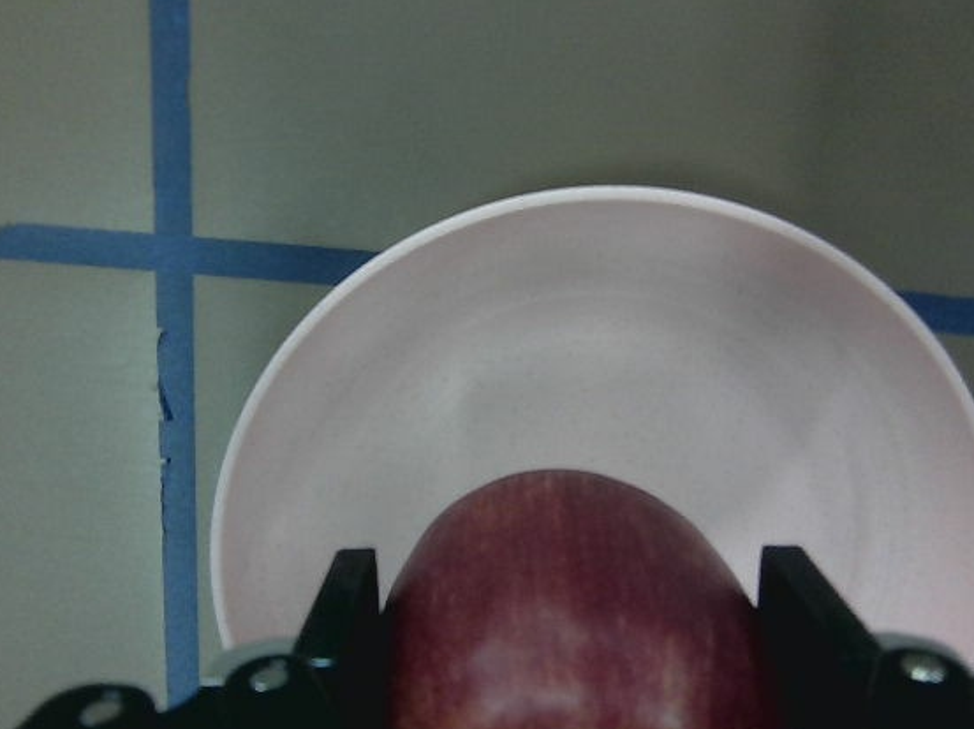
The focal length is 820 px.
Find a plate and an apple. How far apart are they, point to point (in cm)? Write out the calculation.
Plate: at (664, 340), depth ≈ 23.8 cm
Apple: at (578, 666), depth ≈ 11.9 cm
Offset in the image plane ≈ 6.4 cm
Depth offset = 23.8 - 11.9 = 11.9 cm
Distance = √(offset in the image plane² + depth offset²) = √(6.4² + 11.9²) = 13.5 cm
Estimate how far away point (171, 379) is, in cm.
24.4
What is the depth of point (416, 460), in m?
0.247
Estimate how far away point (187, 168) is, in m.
0.230
